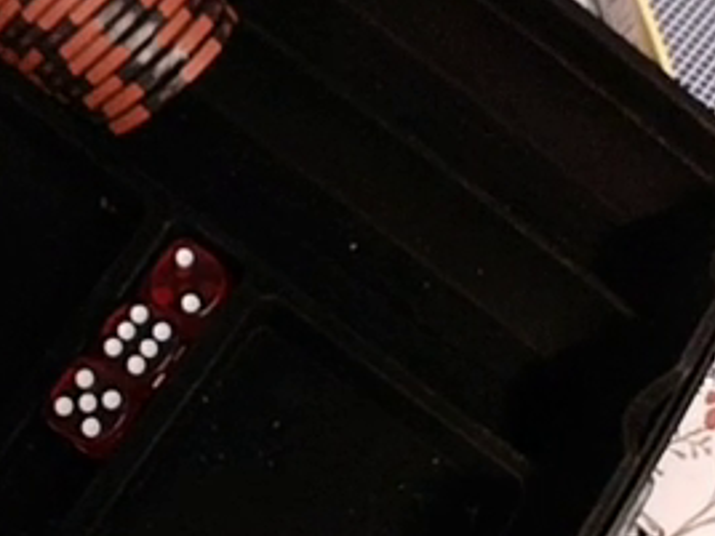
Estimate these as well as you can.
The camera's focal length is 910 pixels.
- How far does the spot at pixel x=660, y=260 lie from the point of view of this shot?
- 20.8 cm
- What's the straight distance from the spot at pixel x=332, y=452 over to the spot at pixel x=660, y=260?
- 8.9 cm
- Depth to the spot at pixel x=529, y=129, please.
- 21.5 cm
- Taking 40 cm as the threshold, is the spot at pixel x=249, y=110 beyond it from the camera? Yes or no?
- no
